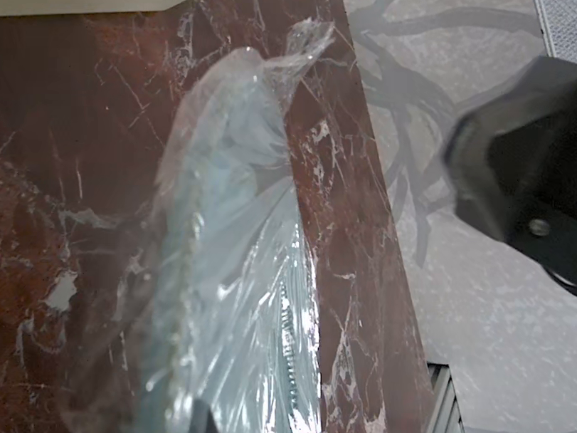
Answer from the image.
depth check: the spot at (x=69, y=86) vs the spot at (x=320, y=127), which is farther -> the spot at (x=320, y=127)
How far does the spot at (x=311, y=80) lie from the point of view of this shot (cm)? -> 54.1 centimetres
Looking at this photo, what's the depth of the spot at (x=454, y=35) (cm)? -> 74.0 centimetres
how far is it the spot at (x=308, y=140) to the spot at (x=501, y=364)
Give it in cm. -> 50.2 centimetres
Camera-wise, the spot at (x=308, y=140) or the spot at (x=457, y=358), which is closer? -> the spot at (x=308, y=140)
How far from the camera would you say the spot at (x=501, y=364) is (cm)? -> 83.4 centimetres
